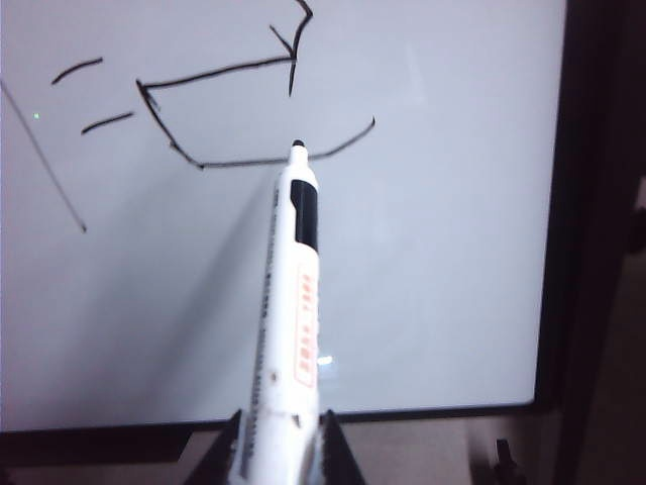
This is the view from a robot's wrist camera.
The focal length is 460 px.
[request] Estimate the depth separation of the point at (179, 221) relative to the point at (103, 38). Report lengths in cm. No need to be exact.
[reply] around 7 centimetres
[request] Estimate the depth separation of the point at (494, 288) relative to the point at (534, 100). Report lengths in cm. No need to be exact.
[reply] around 8 centimetres
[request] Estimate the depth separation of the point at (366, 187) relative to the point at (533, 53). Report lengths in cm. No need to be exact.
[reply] around 5 centimetres
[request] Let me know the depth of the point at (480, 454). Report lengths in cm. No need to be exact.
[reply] around 105 centimetres
